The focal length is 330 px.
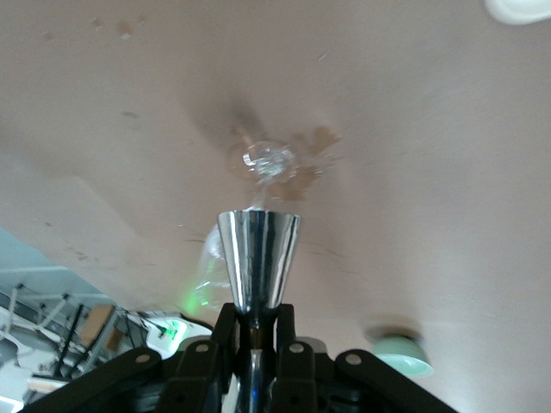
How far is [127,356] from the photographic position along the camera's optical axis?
0.114 meters

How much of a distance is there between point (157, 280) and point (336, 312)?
417 millimetres

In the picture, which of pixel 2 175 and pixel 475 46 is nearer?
pixel 475 46

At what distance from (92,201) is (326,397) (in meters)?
0.584

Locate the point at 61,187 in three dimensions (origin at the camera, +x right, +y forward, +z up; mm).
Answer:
(-367, 560, 39)

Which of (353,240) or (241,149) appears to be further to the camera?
(353,240)

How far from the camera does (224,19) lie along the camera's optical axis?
308mm

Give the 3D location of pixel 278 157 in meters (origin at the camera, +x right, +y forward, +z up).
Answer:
(0.000, 0.423, 0.066)

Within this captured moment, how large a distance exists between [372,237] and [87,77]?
433 millimetres

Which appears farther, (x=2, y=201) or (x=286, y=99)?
(x=2, y=201)

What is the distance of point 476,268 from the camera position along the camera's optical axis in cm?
51.7

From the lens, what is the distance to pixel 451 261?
515mm

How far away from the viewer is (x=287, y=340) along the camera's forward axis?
0.414 ft

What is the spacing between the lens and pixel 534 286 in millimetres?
523

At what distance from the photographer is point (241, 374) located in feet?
0.447

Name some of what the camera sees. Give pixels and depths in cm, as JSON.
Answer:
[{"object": "steel jigger", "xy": [256, 256], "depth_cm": 14.2}]

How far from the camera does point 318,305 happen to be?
715mm

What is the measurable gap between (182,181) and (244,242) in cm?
37.8
